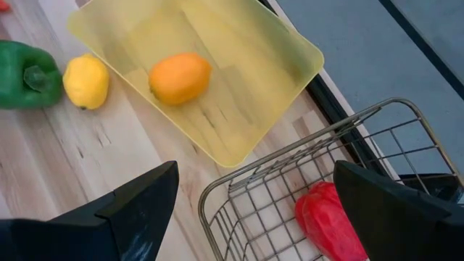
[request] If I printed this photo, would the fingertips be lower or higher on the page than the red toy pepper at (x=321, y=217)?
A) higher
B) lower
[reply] A
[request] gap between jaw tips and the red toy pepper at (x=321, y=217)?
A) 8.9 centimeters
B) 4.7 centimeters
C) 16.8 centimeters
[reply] C
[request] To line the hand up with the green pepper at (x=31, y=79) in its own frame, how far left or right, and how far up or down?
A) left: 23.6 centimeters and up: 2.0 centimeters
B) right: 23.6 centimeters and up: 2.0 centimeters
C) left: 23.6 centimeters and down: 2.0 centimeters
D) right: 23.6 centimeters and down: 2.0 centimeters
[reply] A
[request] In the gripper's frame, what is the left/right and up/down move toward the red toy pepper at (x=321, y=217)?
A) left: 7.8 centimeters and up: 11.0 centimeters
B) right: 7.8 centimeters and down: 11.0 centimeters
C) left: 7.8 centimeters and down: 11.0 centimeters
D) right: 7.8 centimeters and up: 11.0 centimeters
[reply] B
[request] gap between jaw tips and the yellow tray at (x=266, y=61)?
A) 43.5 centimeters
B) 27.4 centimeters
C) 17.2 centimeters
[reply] B
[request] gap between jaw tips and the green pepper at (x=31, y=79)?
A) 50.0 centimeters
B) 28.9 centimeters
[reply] B
